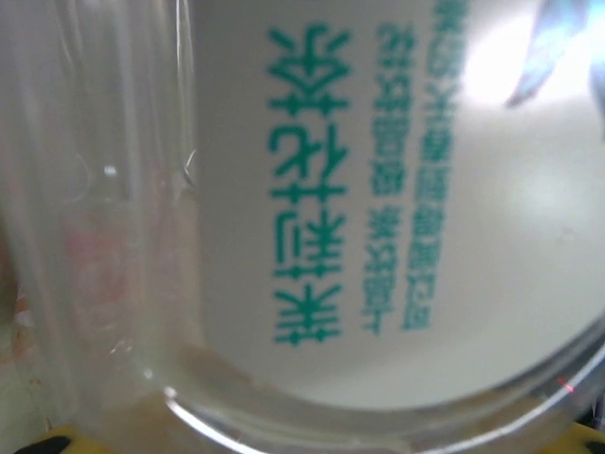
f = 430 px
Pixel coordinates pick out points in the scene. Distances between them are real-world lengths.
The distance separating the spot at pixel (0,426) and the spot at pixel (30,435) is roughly 1.4 cm.
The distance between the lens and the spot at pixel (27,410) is 21.7 cm.
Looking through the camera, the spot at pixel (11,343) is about 22.5 cm away.
